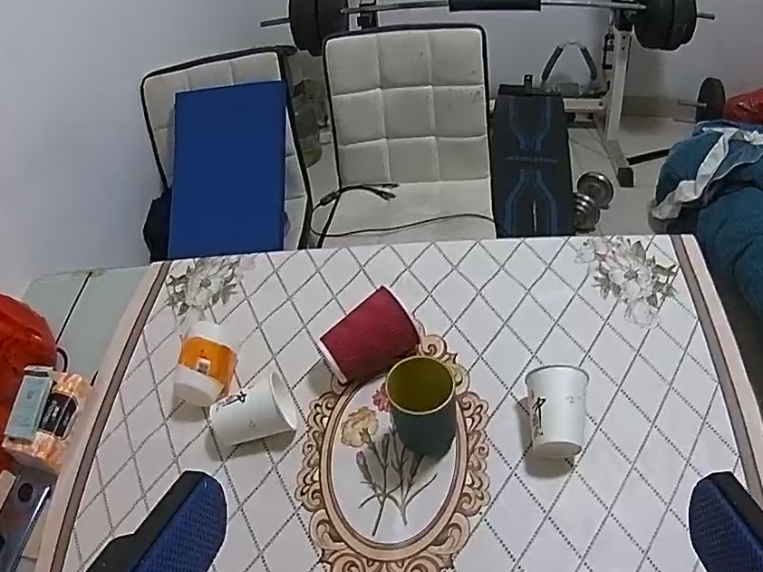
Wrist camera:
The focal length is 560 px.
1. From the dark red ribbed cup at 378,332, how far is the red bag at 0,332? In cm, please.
They're about 56.9 cm apart.
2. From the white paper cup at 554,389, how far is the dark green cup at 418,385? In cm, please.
They're about 15.0 cm apart.
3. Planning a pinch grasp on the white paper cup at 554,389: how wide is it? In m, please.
About 0.064 m across.
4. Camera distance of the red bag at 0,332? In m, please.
Maybe 0.610 m.
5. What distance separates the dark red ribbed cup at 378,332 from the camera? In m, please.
Estimated at 0.667 m.
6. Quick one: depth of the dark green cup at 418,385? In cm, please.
59.5 cm, roughly.
